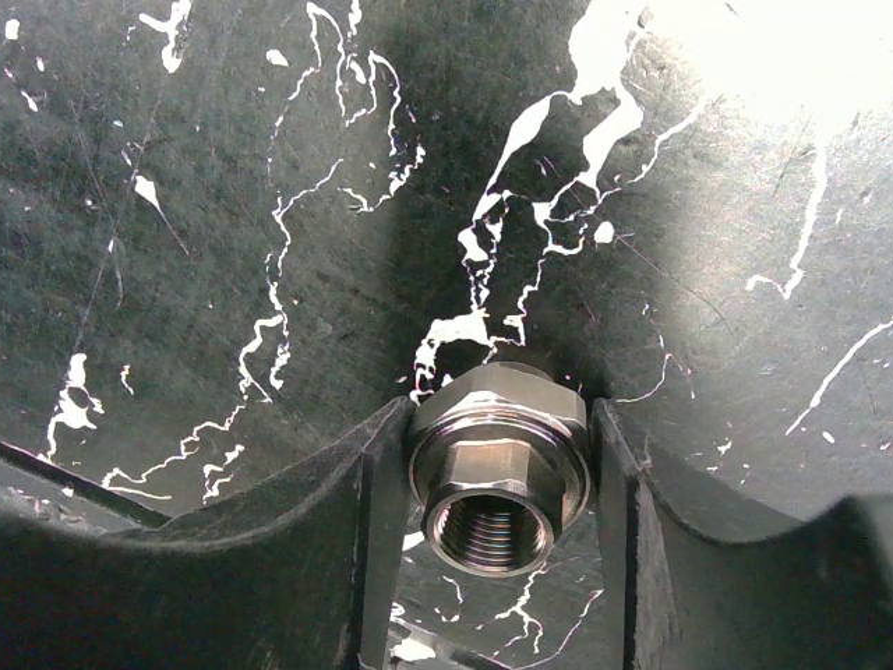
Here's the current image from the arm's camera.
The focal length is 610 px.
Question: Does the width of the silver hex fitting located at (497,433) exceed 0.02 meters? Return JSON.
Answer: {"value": true}

